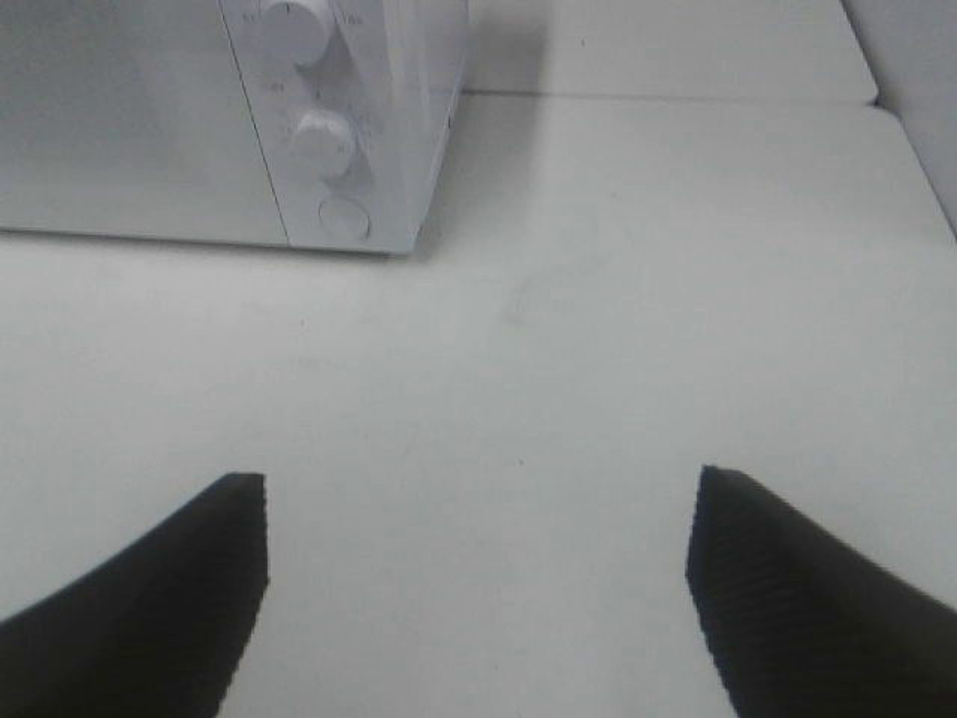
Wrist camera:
Input: Report the distance the microwave at (x=277, y=123) lies ahead of the fingertips along the gripper's heading.
Output: 15.1 in
Input: How far ahead of your fingertips is the round button at (x=344, y=217), counting only the way the gripper faces?
Output: 16.1 in
Input: Vertically, in the gripper's view, how far is the white round dial at (x=296, y=26) from the jaws' center line?
Output: up 3.2 in
Input: The round button at (x=344, y=217) — left of the gripper or not? Reply YES or NO.
Output: YES
Input: How far does the microwave at (x=277, y=123) sit to either side of the jaws?
Output: left 4.6 in
